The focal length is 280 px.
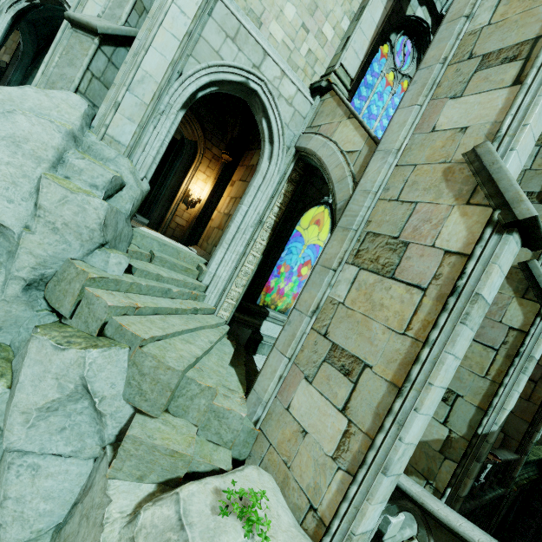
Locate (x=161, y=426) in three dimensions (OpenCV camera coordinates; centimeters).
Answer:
(-172, 243, 436)

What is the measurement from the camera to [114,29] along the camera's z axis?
5.39 meters

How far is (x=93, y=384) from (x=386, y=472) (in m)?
4.14

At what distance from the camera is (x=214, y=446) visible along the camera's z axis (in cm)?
479

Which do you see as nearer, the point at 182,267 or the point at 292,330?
the point at 292,330

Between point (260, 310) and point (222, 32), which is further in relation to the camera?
point (260, 310)

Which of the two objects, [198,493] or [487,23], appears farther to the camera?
[487,23]

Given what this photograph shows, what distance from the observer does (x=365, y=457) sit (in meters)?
3.56

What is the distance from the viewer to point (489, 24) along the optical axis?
4702mm

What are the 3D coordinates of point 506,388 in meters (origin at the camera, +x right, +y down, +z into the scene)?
(5.08, 2.52, 6.07)

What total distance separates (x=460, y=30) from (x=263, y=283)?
733 cm

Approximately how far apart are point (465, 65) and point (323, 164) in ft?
9.76

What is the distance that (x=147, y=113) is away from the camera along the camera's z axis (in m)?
5.71

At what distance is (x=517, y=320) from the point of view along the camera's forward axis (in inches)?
249

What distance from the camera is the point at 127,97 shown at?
5488 millimetres

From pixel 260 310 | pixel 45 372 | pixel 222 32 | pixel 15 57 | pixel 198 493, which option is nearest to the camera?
pixel 198 493

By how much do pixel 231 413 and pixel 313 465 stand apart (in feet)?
5.08

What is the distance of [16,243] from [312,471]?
586 cm

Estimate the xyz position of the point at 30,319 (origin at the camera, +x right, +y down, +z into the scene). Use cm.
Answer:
(-432, 87, 496)

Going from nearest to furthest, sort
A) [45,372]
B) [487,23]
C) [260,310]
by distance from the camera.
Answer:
1. [45,372]
2. [487,23]
3. [260,310]

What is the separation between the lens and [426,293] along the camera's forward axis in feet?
12.6

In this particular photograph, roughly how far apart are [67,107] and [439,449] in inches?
415

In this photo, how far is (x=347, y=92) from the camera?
8.20m
